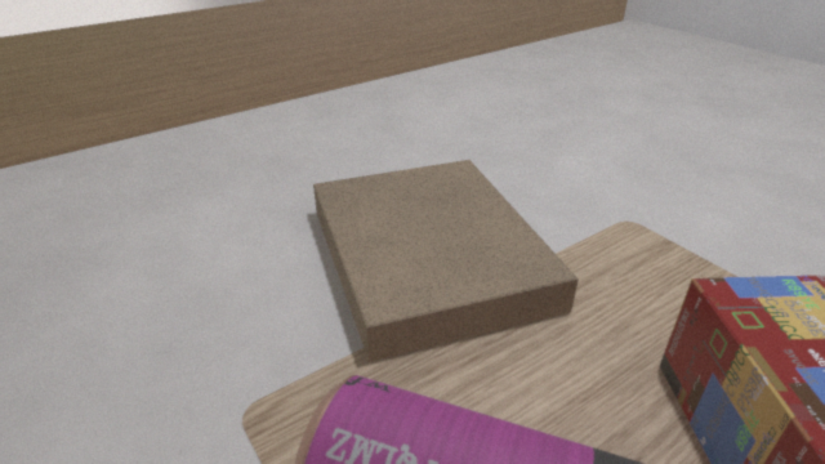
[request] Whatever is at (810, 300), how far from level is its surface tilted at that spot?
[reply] roughly 0°
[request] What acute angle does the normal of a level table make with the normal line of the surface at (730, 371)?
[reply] roughly 90°
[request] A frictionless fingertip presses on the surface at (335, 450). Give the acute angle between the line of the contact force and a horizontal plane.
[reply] roughly 60°
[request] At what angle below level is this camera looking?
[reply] roughly 35°
